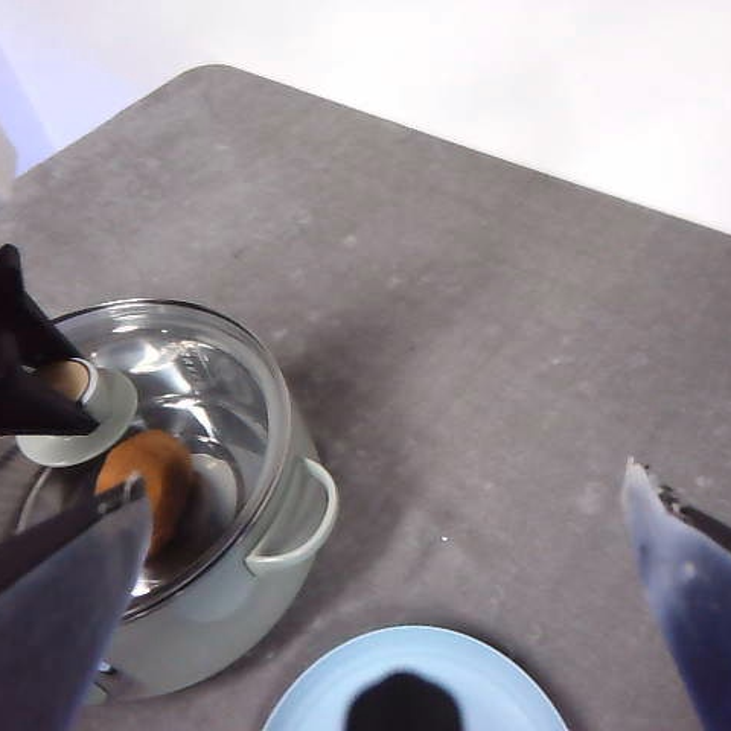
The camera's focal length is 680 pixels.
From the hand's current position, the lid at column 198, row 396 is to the left.
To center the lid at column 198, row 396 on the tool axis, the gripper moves 14.7 cm to the left and 14.1 cm down.
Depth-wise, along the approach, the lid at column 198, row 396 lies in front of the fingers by 36.4 cm.
